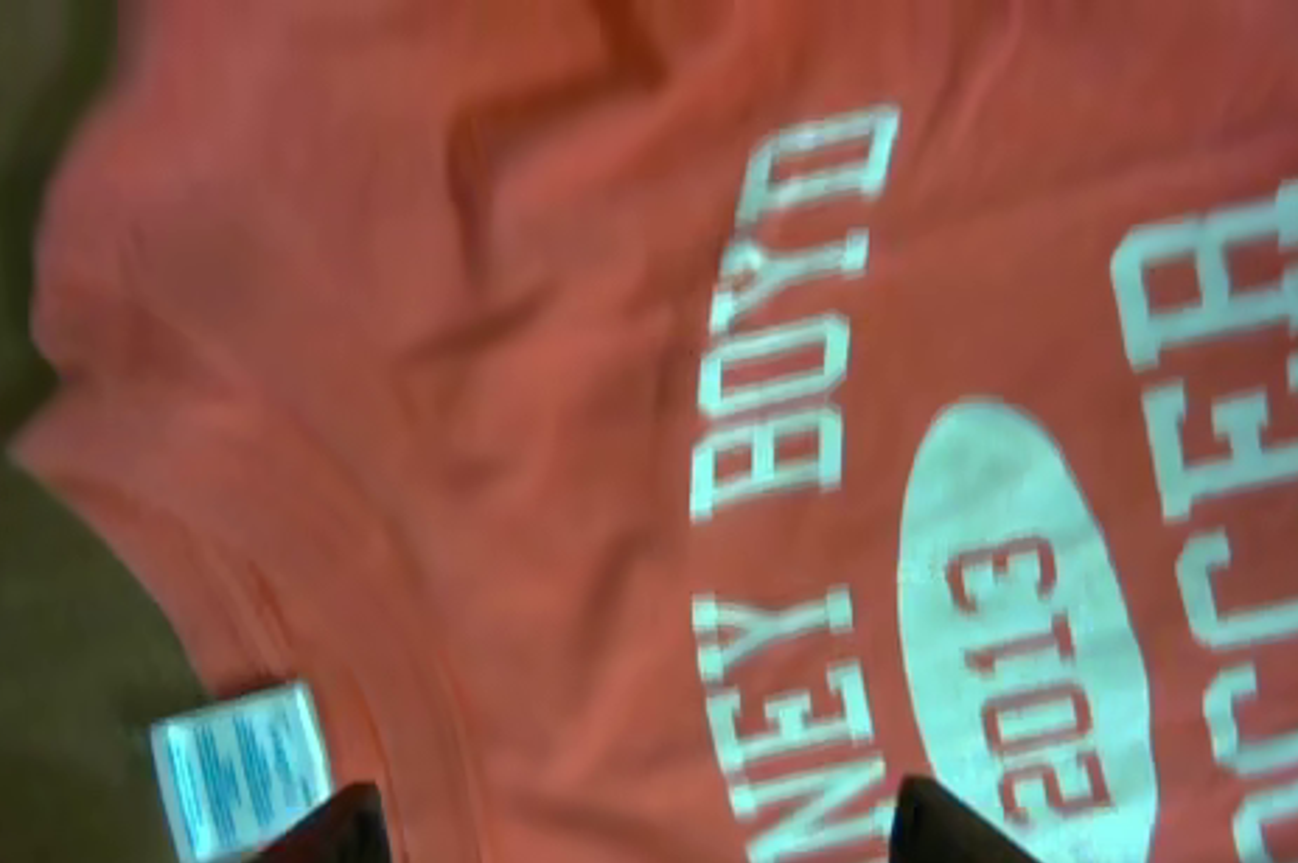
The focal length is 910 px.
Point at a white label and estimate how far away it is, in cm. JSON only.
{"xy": [242, 771], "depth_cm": 23.0}
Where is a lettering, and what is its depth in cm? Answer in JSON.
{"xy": [836, 346], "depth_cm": 23.0}
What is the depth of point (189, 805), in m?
0.23
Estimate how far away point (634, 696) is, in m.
0.23
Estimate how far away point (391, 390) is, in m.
0.23
